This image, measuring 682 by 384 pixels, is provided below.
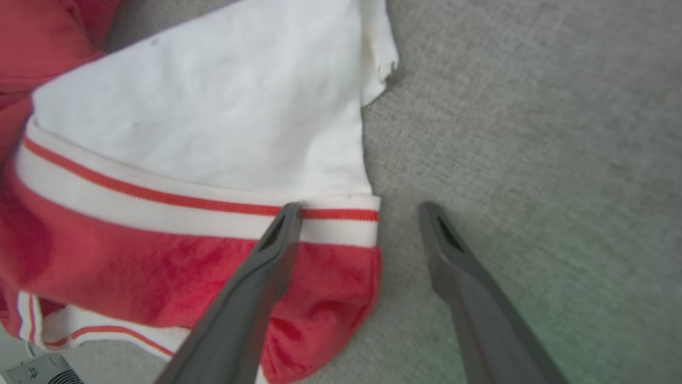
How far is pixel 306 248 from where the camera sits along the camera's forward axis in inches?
3.87

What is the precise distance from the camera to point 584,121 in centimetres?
7.6

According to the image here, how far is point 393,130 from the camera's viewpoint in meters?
0.09

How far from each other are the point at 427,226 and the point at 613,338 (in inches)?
2.33

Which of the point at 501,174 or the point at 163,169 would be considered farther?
the point at 163,169

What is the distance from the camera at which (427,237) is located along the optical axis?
8.5 cm

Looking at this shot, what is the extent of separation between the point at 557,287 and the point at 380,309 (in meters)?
0.05

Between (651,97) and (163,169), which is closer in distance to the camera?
(651,97)

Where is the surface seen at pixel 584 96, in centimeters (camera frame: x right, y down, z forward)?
(6.7, -2.6, 7.6)

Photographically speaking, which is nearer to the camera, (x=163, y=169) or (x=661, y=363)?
(x=661, y=363)

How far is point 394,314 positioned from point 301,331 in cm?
3.1

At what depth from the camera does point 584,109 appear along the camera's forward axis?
76 mm

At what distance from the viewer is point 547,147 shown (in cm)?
7.9

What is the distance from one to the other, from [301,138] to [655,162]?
0.10 m

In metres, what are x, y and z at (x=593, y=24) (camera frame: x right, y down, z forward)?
(0.070, -0.047, 0.075)

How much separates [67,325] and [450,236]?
19.8 cm

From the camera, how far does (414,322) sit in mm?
91

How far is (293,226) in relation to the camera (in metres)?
0.09

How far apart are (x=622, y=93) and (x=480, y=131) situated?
3.8 cm

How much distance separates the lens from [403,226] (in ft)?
0.30

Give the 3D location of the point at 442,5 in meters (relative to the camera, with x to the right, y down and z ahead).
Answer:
(0.031, -0.058, 0.088)
